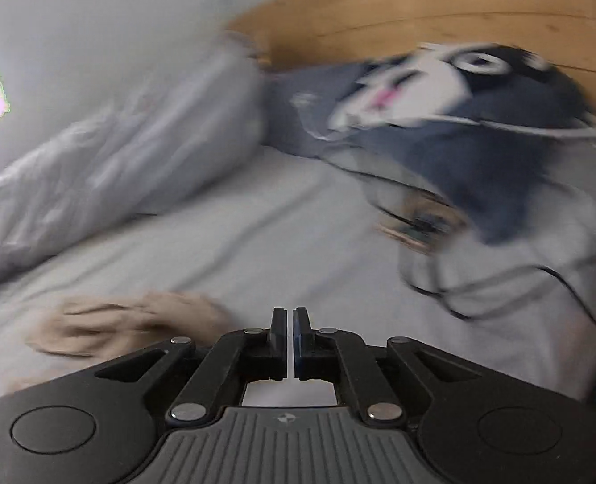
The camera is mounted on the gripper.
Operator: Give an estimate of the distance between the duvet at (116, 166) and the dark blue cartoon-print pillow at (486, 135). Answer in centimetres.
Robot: Just about 64.2 centimetres.
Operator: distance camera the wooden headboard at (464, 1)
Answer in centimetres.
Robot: Depth: 47.5 centimetres.
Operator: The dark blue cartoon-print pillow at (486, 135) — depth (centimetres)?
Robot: 27.7 centimetres from the camera.
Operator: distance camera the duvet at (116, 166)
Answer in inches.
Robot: 23.5 inches, roughly.
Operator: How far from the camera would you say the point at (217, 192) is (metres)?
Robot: Roughly 0.599 metres from the viewpoint.
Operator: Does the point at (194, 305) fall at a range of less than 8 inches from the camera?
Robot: no
